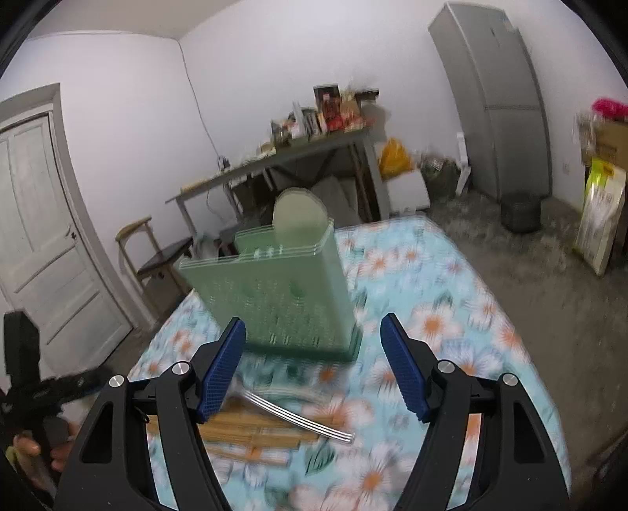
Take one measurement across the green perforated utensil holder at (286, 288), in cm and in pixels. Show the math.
Physical size ~ 15.3 cm
Edges: (251, 229), (284, 356)
Size in pixels = sqrt((284 - 251)**2 + (356 - 229)**2) = 131 px
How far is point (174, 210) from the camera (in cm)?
180.1
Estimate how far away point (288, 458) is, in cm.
15.5
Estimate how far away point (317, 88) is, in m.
1.525
